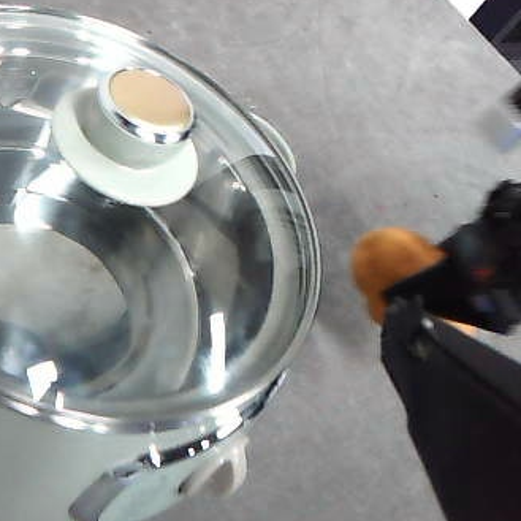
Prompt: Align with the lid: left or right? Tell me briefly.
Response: The lid? left.

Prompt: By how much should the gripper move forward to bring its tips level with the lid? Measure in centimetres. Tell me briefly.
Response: Roughly 29.0 cm ahead of the tips.

